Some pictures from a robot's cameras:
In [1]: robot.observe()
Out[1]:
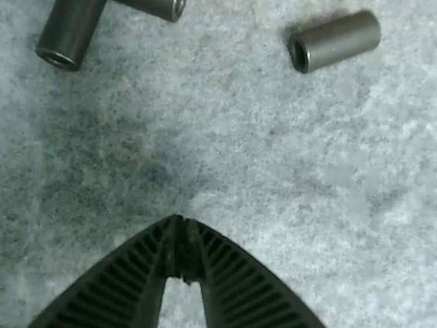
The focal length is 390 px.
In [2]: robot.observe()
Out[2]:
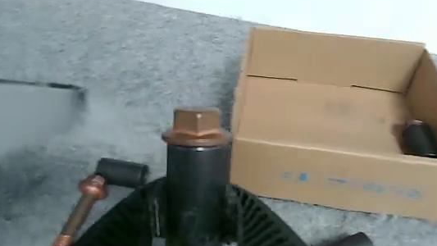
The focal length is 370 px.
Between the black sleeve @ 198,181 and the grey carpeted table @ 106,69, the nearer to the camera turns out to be the black sleeve.
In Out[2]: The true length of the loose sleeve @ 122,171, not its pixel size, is 1.4 in.
